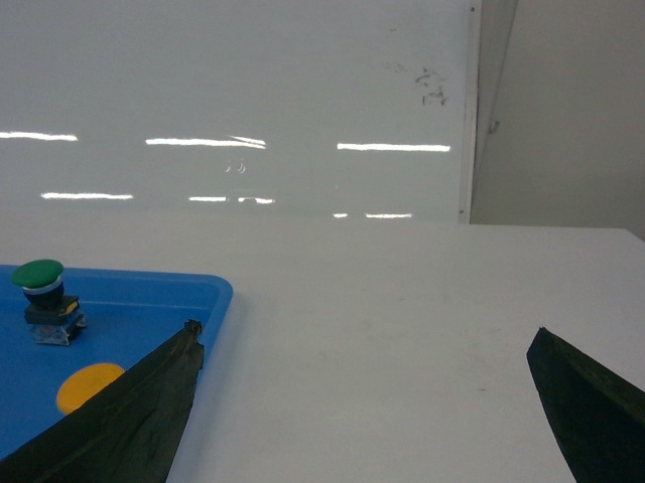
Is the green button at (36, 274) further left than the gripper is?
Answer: Yep.
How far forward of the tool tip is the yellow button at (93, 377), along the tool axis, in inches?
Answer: About 4.2in.
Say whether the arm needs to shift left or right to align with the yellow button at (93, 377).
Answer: Left.
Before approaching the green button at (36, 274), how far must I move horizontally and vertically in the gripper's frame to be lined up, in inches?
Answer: Left: 10.4in and down: 4.7in.
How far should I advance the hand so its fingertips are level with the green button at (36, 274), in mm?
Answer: About 210mm.
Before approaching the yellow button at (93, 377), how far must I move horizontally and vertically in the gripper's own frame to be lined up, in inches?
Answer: Left: 6.5in and down: 5.2in.
